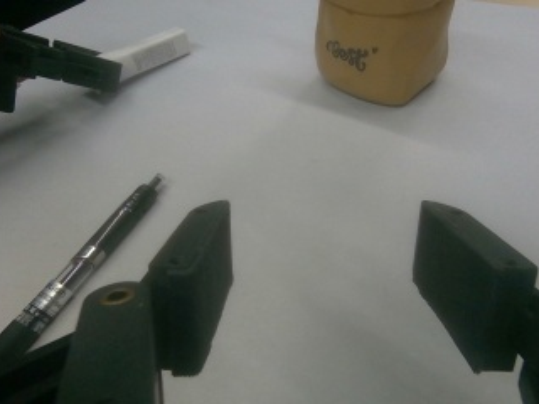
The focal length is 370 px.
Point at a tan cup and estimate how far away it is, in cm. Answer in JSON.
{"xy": [381, 51], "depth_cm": 20.7}
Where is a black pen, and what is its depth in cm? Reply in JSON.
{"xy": [95, 248], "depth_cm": 17.8}
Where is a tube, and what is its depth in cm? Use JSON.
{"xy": [155, 51], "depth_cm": 31.2}
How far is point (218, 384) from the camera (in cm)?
13.7
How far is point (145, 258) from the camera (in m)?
0.181
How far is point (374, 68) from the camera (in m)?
0.217
